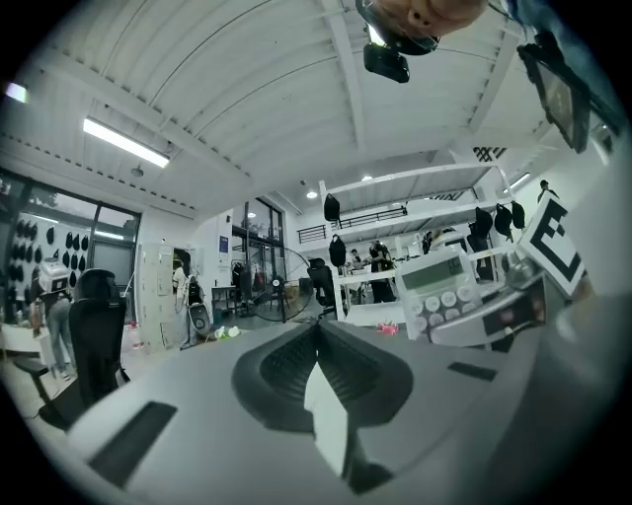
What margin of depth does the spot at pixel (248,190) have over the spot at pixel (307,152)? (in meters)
0.42 meters
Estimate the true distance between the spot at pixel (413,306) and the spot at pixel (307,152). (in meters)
2.43 meters
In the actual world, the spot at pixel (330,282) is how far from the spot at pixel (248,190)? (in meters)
2.15 meters
